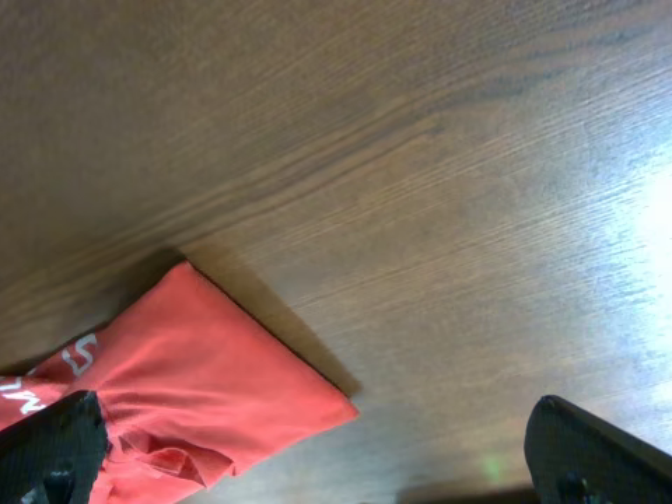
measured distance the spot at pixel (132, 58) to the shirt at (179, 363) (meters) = 0.209
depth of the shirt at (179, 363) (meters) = 0.331
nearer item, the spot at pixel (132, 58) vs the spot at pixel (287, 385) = spot at pixel (132, 58)
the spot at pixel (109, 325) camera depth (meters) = 0.338
